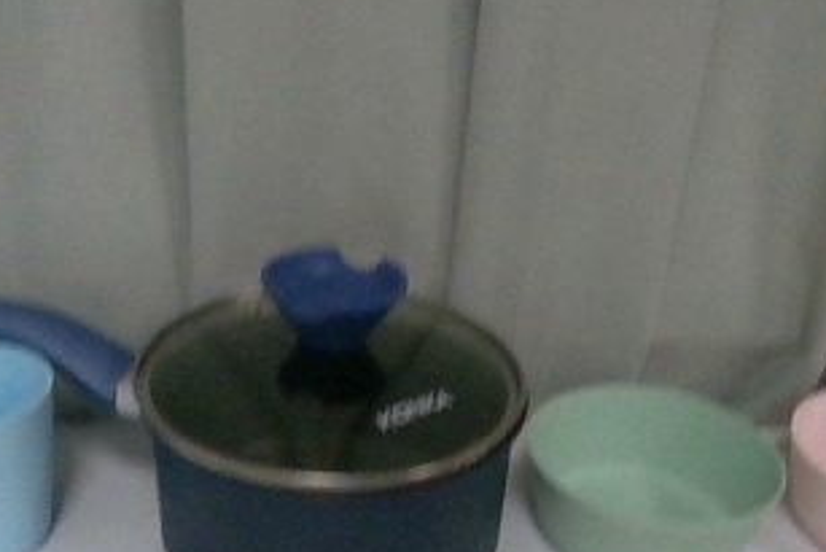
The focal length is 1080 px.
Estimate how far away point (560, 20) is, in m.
0.448
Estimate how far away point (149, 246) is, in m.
0.519
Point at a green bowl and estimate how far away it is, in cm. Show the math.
Pixel: (657, 483)
Opposite edges: (531, 487), (781, 487)
Size in the image = 781 - 531 = 250 px
Actual size ≈ 11.6 cm
Distance from the camera = focal length × actual size / size in the image = 1080 × 11.6 / 250 = 50.1 cm
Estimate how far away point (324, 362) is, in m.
0.464
